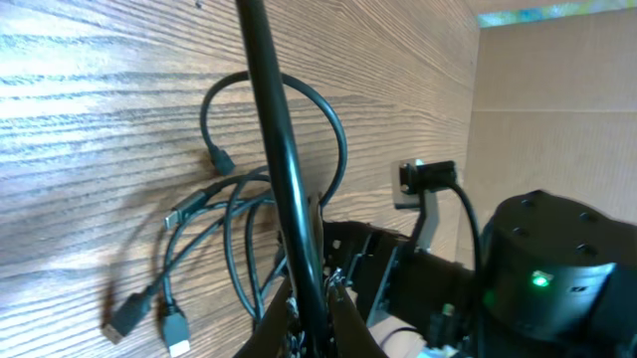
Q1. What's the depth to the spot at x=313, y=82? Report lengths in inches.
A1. 12.7 in.

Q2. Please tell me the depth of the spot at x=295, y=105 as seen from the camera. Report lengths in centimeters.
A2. 30.4 cm.

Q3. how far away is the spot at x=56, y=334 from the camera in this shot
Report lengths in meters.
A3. 0.174 m.

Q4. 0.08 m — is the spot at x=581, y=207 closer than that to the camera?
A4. No.

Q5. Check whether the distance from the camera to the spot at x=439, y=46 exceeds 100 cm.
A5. No.

